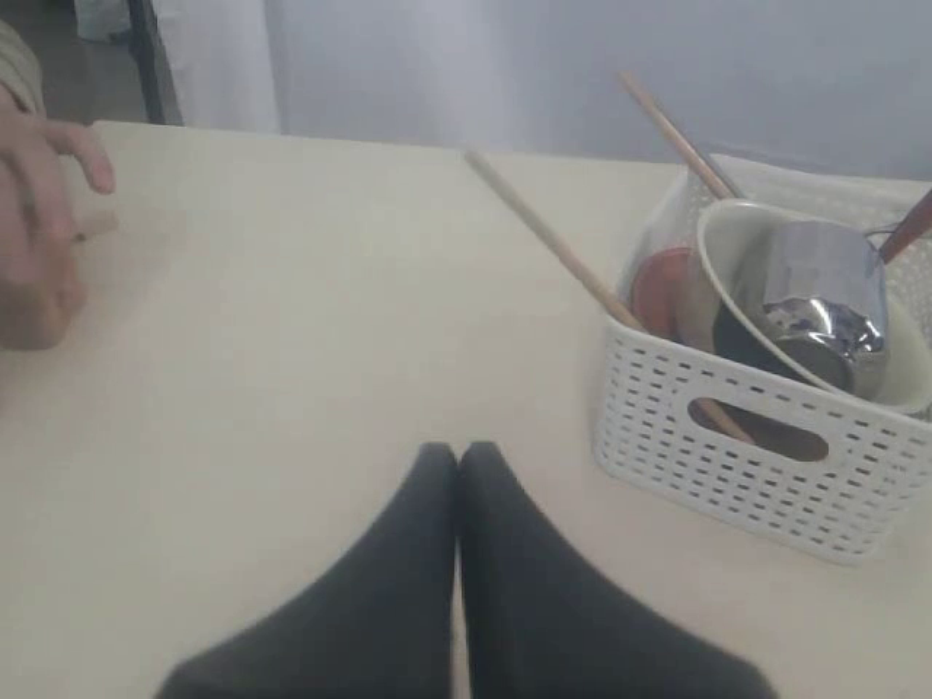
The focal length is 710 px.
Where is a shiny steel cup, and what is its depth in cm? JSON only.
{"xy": [810, 287], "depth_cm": 31.0}
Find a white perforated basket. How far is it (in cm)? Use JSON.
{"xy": [833, 508], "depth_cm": 31.2}
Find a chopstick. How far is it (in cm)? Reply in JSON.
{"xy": [730, 425], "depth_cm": 30.9}
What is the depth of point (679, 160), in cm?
97.0
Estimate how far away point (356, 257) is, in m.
0.519
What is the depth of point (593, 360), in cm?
44.4
